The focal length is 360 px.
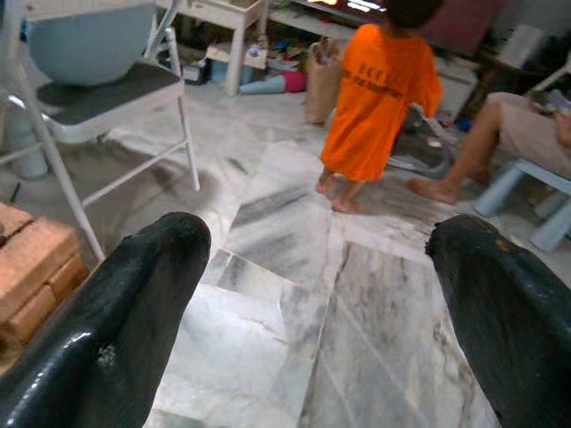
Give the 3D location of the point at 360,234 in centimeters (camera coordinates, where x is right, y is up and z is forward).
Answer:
(26.4, -8.4, 126.1)

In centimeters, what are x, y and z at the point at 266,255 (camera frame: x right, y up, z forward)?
(-5.7, -13.8, 110.2)

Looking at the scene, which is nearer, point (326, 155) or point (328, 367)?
point (328, 367)

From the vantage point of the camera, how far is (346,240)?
1224 millimetres

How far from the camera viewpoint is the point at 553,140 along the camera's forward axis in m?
1.27

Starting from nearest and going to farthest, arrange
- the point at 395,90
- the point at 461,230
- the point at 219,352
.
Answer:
1. the point at 461,230
2. the point at 219,352
3. the point at 395,90

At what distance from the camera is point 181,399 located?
0.77 meters

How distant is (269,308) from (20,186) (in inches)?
33.27

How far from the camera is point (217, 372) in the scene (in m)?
0.83

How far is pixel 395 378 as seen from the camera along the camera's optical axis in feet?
2.97

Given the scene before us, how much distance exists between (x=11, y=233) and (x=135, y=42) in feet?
1.65

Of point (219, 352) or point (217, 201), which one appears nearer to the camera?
point (219, 352)

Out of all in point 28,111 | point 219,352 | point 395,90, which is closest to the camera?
point 28,111

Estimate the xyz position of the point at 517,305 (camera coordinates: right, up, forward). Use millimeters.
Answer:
(45, -18, 69)

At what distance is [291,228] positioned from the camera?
3.958 feet

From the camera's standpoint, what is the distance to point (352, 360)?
91.7 centimetres

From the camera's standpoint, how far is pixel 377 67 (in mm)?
993

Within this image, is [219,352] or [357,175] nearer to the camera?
[219,352]

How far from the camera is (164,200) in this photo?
3.863 feet

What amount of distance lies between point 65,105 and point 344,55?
750 mm

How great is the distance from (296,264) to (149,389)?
40.92 inches

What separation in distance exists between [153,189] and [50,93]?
1.538ft

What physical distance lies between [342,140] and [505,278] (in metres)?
1.12
